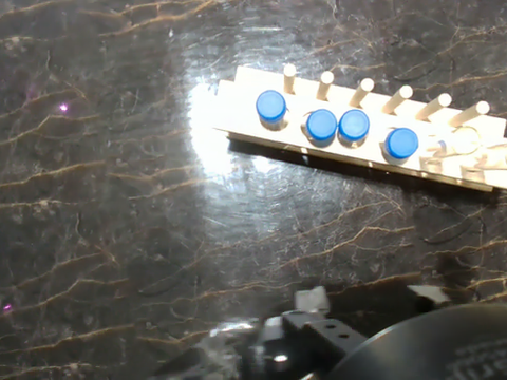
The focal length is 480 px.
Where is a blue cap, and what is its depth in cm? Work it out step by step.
Pixel: (400, 143)
Opposite edges: (390, 154), (412, 132)
Size in the image = sqrt((412 - 390)**2 + (154 - 132)**2) = 31 px
Actual size ~ 2.1 cm
Distance from the camera = focal length * actual size / size in the image = 480 * 2.1 / 31 = 32.5 cm
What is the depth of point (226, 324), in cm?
42.5
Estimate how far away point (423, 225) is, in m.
0.43
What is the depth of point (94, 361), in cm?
42.4
